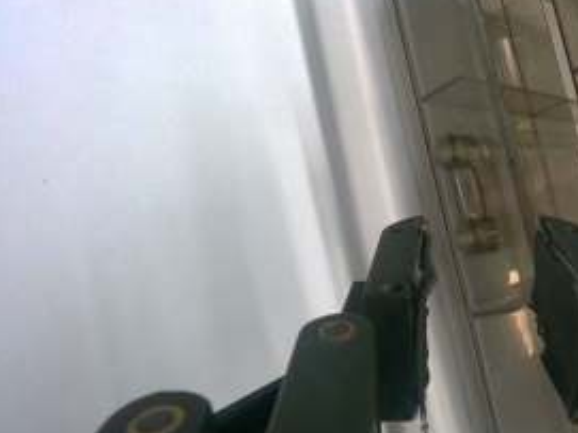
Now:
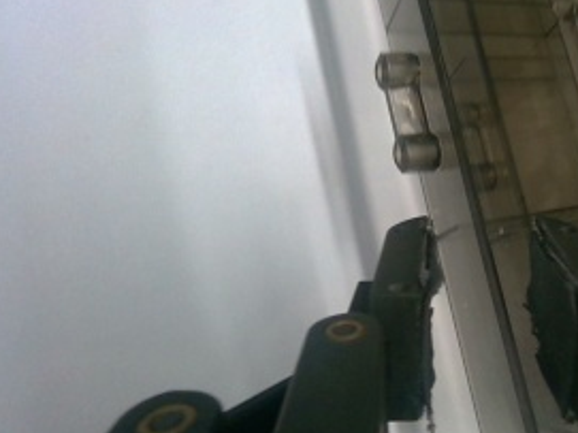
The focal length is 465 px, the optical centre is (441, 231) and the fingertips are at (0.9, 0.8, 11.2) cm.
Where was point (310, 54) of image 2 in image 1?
[306, 97]
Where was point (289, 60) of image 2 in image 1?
[285, 101]
